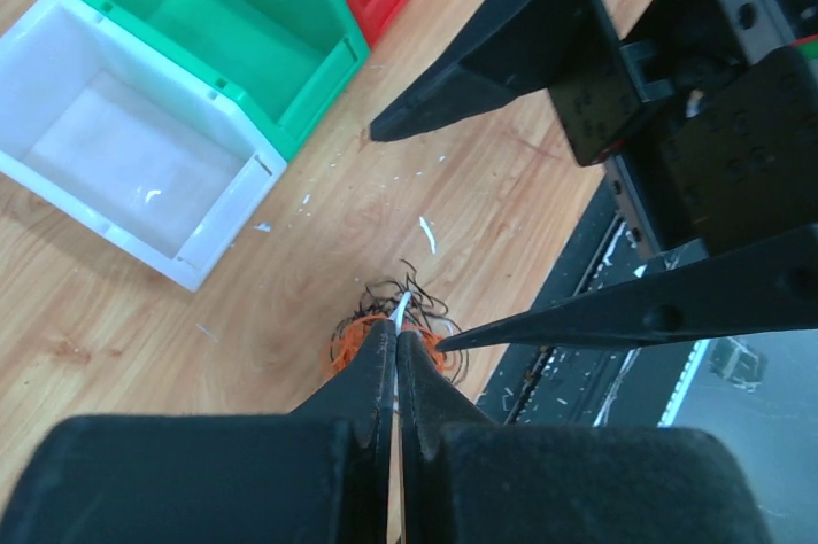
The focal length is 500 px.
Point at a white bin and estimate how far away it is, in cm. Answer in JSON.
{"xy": [72, 108], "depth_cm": 38.5}
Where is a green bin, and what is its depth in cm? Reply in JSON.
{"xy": [272, 45], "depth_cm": 42.6}
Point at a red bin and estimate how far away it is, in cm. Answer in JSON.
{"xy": [377, 21], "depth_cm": 40.9}
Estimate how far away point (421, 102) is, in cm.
18.3
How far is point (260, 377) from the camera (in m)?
0.38
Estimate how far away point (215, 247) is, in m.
0.36
